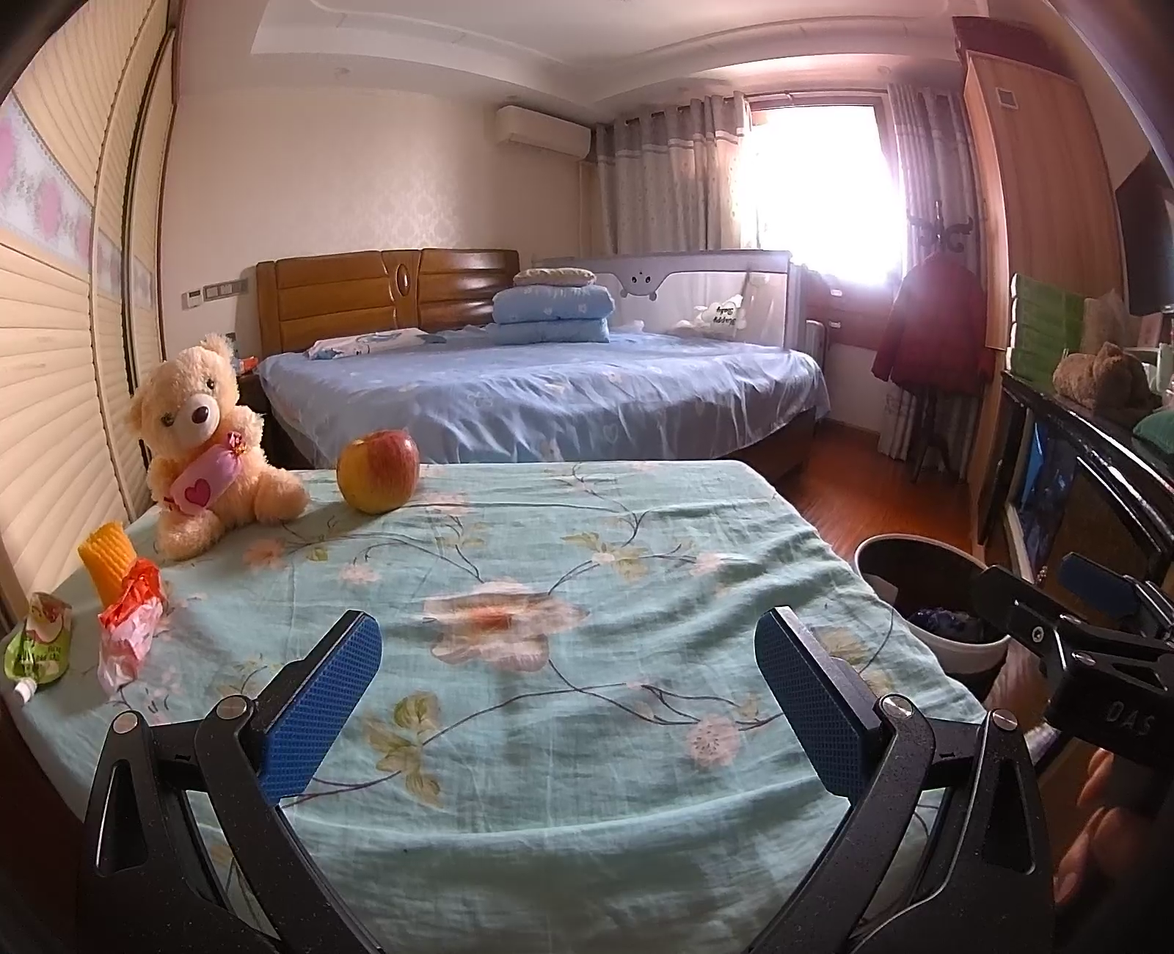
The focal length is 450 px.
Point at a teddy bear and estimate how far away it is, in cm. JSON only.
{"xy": [213, 481], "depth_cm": 33.9}
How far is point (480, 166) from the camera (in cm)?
249.0
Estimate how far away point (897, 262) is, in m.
1.76
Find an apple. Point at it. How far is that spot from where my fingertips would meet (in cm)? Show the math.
Where the fingertips would meet: pixel (564, 601), depth ~ 13.1 cm
Apple: pixel (376, 475), depth ~ 41.5 cm
Forward = object depth - fingertip depth = 41.5 - 13.1 = 28.4 cm
Right of the fingertips ~ -18.3 cm
Down from the fingertips ~ -4.2 cm
Total distance = sqrt(forward**2 + right**2 + down**2) = sqrt(28.4**2 + (-18.3)**2 + (-4.2)**2) = 34.0 cm
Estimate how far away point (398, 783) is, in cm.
16.9
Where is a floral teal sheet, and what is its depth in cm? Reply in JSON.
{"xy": [569, 759], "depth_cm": 18.7}
